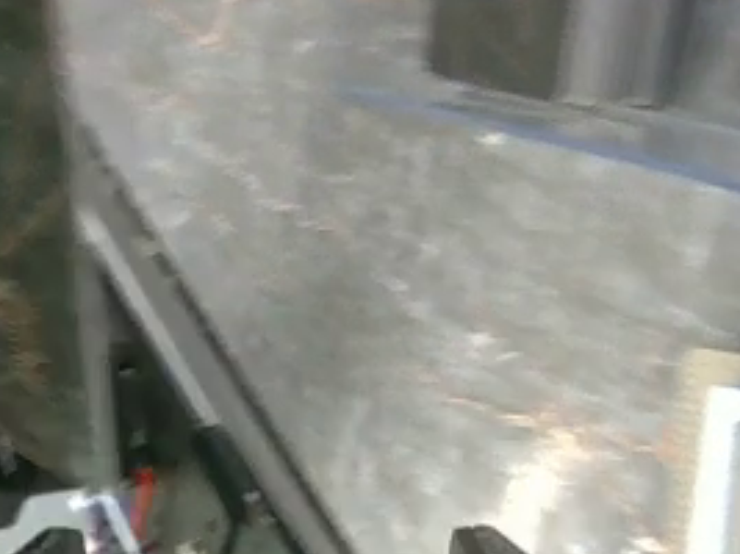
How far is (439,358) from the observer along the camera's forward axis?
0.383m

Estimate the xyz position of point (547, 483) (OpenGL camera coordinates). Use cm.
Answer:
(5.1, -6.0, -34.6)

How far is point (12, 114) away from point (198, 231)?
1.209 feet

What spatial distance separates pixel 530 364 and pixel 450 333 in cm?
3.7

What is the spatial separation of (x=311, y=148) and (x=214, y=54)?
0.083 meters

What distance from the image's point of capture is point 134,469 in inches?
21.59

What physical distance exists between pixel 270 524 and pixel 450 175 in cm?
17.8

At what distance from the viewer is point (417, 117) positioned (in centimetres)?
38.6

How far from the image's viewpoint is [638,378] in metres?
0.315

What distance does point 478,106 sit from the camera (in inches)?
14.25

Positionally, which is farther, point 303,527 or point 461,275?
point 303,527

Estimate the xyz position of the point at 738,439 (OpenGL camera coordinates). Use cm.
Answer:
(7.9, -3.6, -26.3)

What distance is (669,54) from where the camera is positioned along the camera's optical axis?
0.300 m

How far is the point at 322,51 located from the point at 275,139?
44 millimetres

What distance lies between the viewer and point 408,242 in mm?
393

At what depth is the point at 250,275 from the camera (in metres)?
0.480

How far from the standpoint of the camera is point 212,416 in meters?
0.516

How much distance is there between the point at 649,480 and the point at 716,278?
0.057m

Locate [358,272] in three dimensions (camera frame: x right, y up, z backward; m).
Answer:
(-0.005, 0.001, -0.418)
